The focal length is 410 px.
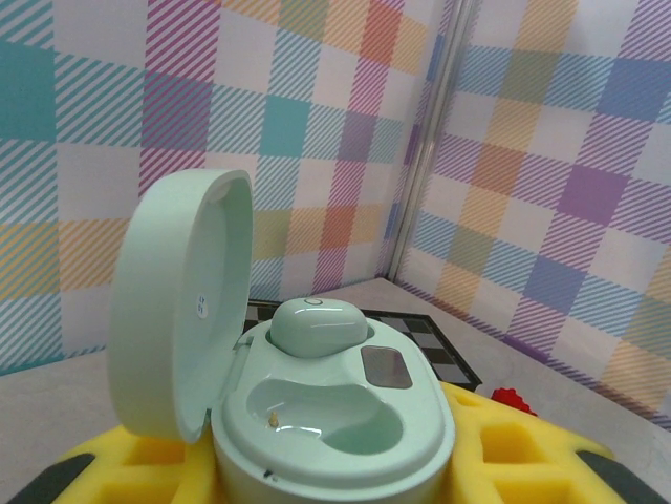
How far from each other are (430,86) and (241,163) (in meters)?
0.479

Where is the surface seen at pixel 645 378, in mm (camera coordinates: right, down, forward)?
(535, 212, 691)

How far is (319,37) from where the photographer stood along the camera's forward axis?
61.6cm

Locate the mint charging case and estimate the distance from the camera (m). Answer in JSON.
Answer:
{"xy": [325, 420], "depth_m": 0.068}

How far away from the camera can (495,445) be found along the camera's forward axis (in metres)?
0.068

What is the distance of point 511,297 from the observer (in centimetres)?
83.4

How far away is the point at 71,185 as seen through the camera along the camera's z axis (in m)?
0.452

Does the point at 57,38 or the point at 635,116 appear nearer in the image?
the point at 57,38

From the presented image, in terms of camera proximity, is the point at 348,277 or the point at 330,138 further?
the point at 348,277

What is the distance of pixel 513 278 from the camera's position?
82.6 cm

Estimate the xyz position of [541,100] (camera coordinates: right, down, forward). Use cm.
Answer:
(39.2, -28.3, 75.4)

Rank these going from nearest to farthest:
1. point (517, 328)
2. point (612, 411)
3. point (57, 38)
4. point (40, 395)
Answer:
point (57, 38), point (40, 395), point (612, 411), point (517, 328)

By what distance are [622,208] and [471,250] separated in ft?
0.916

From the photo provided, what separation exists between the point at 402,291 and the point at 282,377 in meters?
0.849

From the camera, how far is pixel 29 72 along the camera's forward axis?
39.2cm

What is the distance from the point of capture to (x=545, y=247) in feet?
2.554

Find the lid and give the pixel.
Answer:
[178, 305]

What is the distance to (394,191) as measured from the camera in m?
0.923

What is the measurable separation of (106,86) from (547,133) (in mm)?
718

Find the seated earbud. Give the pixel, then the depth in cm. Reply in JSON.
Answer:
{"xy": [318, 323], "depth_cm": 8.3}
